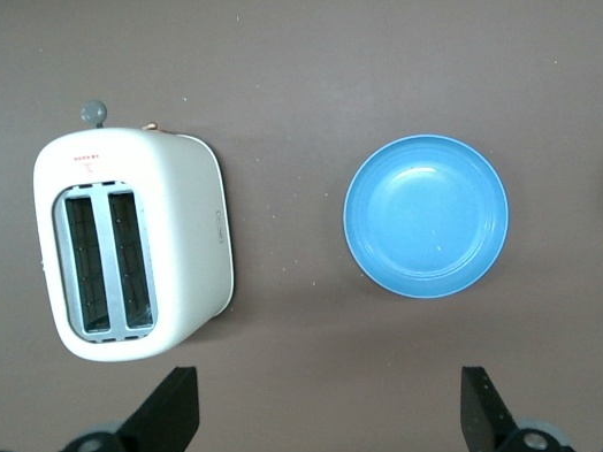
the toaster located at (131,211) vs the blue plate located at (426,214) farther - the blue plate
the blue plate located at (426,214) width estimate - 19.8 centimetres
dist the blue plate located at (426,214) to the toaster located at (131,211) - 32.9 centimetres
